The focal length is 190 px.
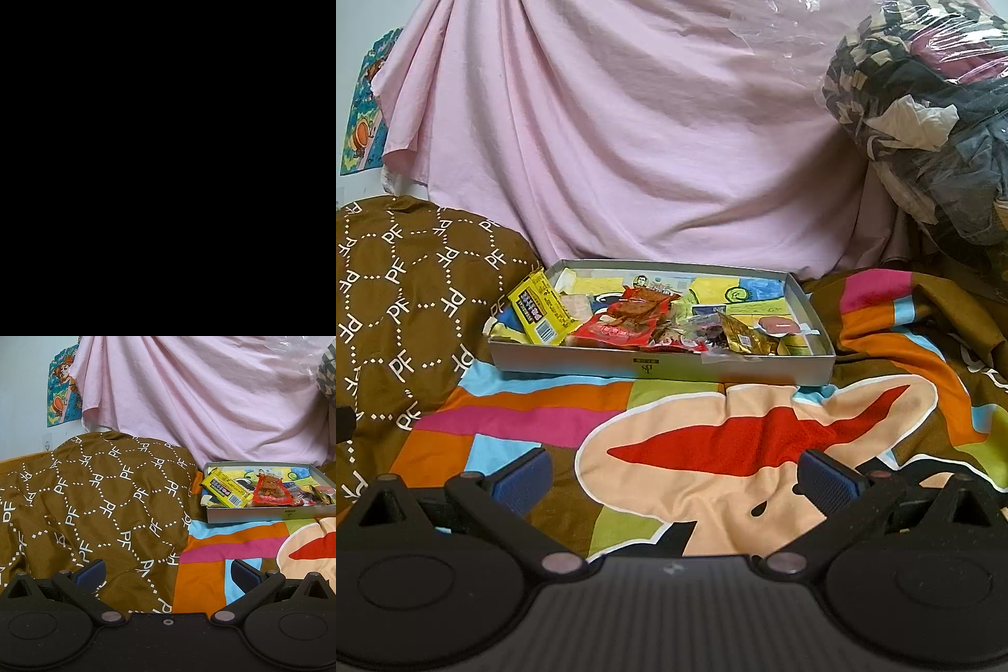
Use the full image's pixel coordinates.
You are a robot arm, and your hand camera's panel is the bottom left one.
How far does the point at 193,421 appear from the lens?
1.803ft

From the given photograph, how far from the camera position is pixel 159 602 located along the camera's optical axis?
22.5 centimetres

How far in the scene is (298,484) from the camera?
450mm

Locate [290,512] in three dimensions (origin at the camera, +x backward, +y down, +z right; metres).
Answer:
(-0.322, 0.014, 0.238)

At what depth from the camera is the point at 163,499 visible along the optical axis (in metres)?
0.380

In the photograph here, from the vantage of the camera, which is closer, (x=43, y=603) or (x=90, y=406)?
(x=43, y=603)

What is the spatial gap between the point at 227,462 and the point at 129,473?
30.2cm

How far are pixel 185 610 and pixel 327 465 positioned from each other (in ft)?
1.987

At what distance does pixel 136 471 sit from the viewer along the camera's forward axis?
0.410m

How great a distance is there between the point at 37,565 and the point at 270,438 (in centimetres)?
64.1

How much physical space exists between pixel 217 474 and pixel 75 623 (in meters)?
0.395

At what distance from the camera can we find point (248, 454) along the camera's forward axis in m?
0.541

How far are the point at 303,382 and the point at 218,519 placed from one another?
613 millimetres

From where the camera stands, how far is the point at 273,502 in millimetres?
336

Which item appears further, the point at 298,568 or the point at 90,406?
the point at 90,406

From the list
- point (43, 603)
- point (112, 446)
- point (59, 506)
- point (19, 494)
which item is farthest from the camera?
point (112, 446)

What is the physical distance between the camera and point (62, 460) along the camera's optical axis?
1.208ft

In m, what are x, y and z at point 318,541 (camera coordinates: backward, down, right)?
(-0.276, 0.065, 0.283)

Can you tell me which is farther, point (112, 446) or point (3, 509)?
point (112, 446)

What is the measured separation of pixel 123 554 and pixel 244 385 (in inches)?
23.72

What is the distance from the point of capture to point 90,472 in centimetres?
38.2

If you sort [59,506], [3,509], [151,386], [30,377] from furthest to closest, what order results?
[30,377] → [151,386] → [59,506] → [3,509]

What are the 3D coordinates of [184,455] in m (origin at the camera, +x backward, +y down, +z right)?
(-0.490, -0.124, 0.044)
